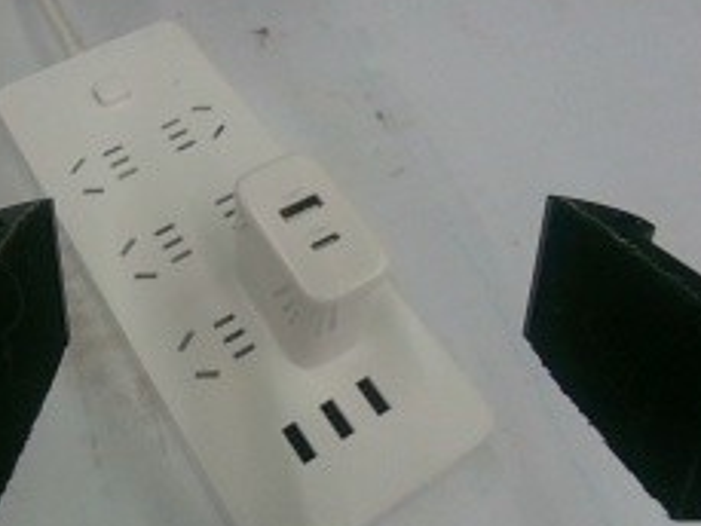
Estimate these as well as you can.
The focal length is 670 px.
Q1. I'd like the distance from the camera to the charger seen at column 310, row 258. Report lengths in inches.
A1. I'd estimate 7.7 in.

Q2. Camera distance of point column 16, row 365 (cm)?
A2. 8.5 cm.

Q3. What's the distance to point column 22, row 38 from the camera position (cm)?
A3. Depth: 30.7 cm.

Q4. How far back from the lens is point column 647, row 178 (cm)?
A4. I'd say 31.1 cm.

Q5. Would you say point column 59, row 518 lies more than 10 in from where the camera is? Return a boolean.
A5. False

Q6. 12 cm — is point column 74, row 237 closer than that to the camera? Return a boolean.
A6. False

